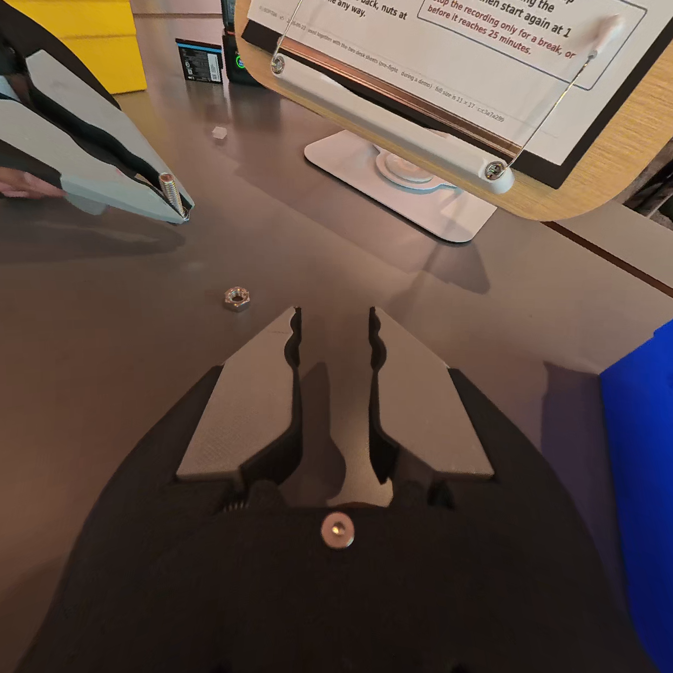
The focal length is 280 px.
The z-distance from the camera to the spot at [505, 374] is 0.215 metres.
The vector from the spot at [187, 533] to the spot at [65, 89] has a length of 0.250 metres.
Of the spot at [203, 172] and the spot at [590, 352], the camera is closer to the spot at [590, 352].
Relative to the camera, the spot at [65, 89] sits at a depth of 0.165 metres.
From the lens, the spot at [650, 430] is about 0.168 metres away.
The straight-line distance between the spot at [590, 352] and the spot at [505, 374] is 0.096 metres.
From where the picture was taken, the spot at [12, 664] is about 0.104 metres away.
